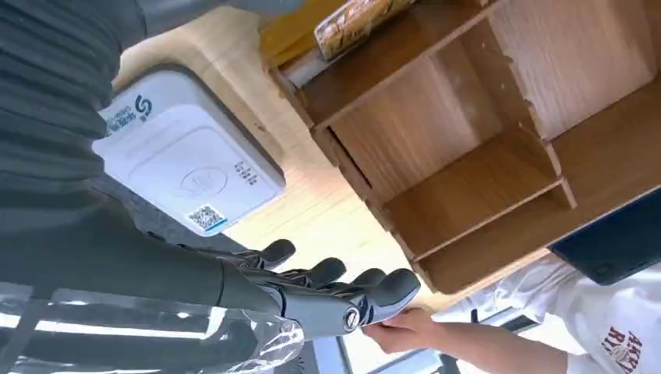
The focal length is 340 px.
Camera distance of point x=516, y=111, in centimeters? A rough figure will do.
19 centimeters
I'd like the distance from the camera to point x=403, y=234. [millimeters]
224 millimeters
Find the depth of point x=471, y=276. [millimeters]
214 millimeters
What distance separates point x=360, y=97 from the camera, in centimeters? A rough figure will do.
17 centimeters
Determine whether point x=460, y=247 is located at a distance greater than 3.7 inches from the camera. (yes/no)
yes
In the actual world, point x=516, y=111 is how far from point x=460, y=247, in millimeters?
94 millimeters
